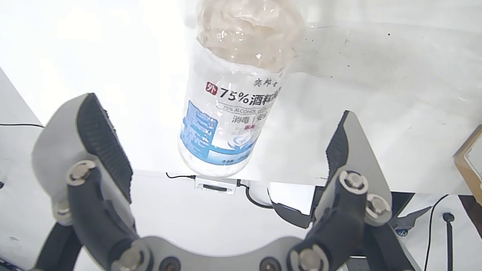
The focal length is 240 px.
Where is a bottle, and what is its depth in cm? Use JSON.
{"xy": [249, 26], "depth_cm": 12.5}
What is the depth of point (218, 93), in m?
0.141
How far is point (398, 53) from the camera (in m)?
0.172
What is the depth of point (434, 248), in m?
1.622
